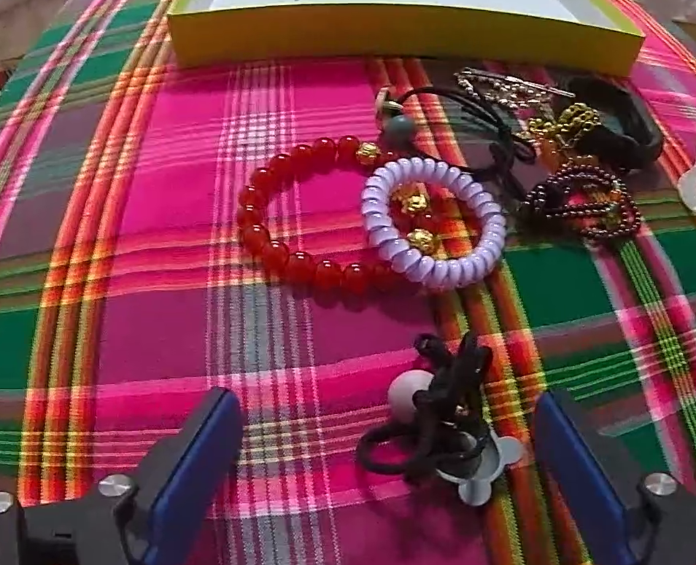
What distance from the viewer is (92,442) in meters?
0.12

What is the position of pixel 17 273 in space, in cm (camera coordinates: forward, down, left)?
(14.8, -0.3, 13.7)

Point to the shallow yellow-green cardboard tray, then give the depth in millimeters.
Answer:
(395, 30), 210 millimeters

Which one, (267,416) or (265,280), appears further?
(265,280)

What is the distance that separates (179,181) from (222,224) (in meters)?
0.03

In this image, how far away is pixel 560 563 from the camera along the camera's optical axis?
0.324ft

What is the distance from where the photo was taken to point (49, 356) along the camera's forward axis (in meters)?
0.13

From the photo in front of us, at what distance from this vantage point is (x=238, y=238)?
0.16m

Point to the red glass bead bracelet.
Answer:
[286, 235]

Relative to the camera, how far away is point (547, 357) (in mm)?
133

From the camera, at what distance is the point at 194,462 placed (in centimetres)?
8.6

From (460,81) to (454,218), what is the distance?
94 millimetres

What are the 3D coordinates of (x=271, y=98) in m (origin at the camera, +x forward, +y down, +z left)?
(0.201, -0.088, 0.038)

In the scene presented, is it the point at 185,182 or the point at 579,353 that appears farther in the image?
the point at 185,182

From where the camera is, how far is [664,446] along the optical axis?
115mm

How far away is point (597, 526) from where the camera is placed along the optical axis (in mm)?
67

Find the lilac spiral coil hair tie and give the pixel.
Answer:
[432,227]

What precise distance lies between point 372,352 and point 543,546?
0.257ft

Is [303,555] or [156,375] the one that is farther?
[156,375]

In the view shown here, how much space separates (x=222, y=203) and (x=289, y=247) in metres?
0.04
